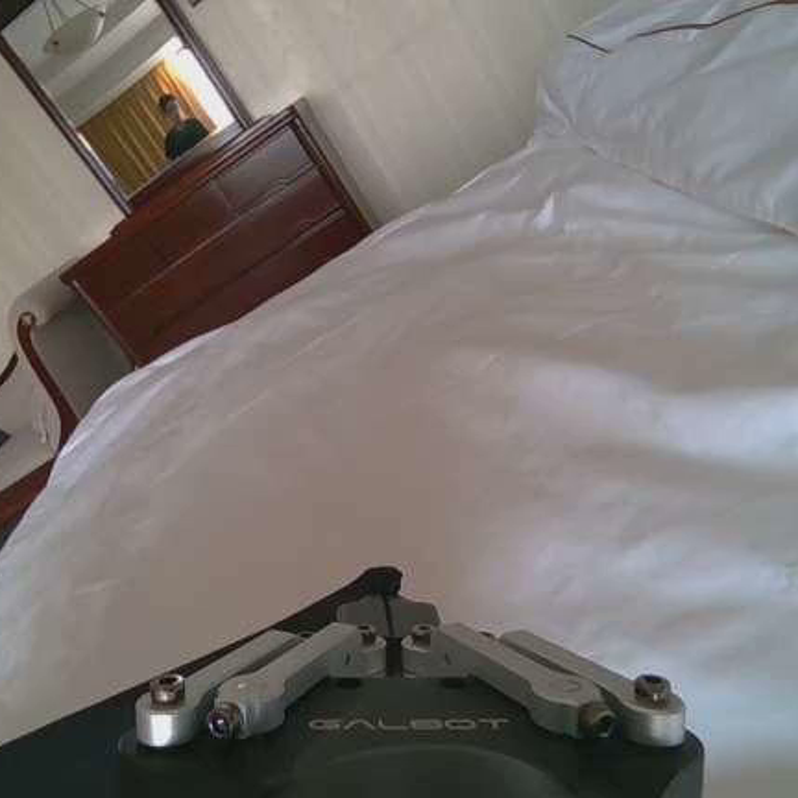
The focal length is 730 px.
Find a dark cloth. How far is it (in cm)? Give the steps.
Location: (191, 130)
Endpoints: (165, 150), (201, 124)
Size in pixels = sqrt((201 - 165)^2 + (150 - 124)^2) = 44 px
Actual size: about 18.9 cm
Depth = focal length * actual size / size in pixels = 730 * 18.9 / 44 = 313.6 cm
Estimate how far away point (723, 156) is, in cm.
60.0
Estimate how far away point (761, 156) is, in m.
0.55
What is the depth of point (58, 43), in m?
2.89
